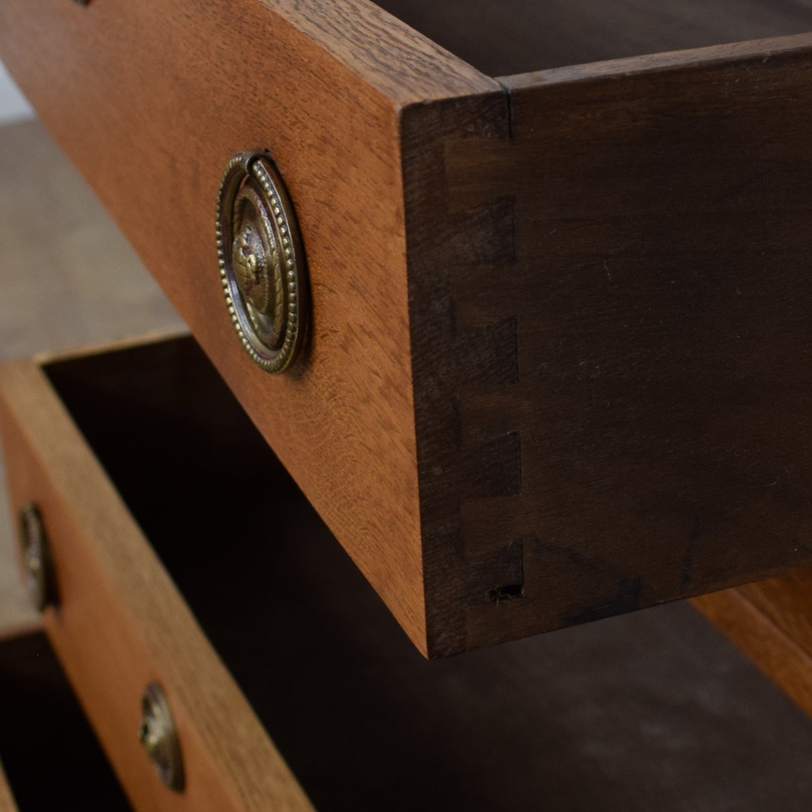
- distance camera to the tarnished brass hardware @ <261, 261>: 0.595 metres
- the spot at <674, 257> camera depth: 0.537 metres
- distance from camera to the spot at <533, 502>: 0.546 metres
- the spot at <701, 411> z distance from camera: 0.555 metres
